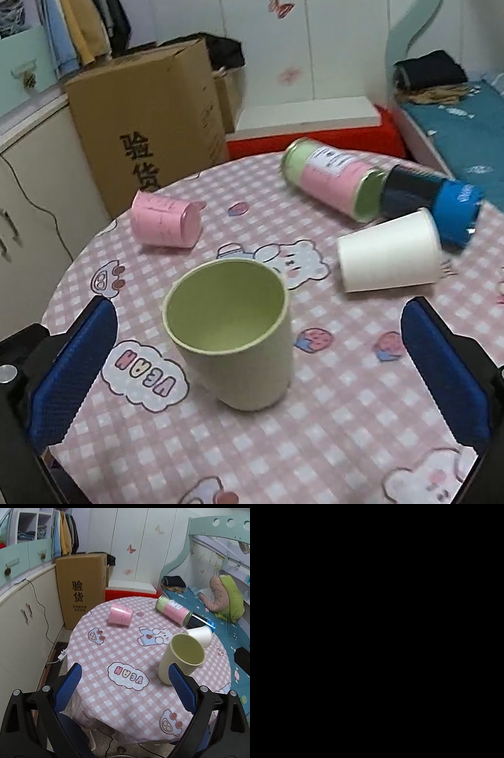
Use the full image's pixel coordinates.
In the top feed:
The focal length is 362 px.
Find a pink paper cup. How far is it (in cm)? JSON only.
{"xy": [165, 219], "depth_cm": 40.2}
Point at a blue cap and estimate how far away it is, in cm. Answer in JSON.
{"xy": [457, 211], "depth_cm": 32.2}
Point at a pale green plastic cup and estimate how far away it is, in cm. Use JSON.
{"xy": [236, 333], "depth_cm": 26.4}
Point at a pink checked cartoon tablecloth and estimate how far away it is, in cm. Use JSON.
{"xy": [315, 432], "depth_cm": 22.2}
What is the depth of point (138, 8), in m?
1.474
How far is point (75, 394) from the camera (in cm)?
7.7
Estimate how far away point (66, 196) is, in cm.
109.9
